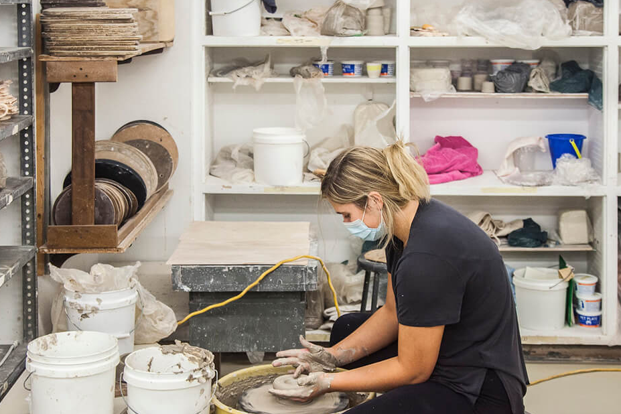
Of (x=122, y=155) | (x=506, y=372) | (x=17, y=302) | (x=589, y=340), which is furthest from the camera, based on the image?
(x=589, y=340)

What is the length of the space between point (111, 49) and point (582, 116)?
294cm

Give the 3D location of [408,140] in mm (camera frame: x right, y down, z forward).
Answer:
(534, -363, 5172)

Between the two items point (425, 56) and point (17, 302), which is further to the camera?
point (425, 56)

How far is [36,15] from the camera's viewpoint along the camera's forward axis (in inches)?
131

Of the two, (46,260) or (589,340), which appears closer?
(46,260)

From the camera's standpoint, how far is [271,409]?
2.64 m

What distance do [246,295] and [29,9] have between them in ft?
4.04

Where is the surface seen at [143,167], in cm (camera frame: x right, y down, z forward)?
(-74, -17, 417)

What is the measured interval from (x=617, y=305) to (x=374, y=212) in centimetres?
280

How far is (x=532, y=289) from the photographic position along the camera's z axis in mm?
4907

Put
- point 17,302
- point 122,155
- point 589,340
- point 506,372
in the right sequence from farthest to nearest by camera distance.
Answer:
point 589,340, point 122,155, point 17,302, point 506,372

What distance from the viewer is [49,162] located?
3527mm

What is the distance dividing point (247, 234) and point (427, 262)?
53.3 inches

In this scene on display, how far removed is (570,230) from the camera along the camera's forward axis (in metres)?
5.04

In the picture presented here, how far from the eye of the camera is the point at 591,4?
15.9 ft

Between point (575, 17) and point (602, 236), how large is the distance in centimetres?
112

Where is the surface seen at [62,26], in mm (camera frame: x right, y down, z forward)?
(-859, -625, 3227)

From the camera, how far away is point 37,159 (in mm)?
3401

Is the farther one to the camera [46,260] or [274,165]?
[274,165]

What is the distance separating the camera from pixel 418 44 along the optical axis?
4756 mm

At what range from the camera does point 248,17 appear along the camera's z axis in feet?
15.5

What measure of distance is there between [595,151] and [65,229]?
2922mm
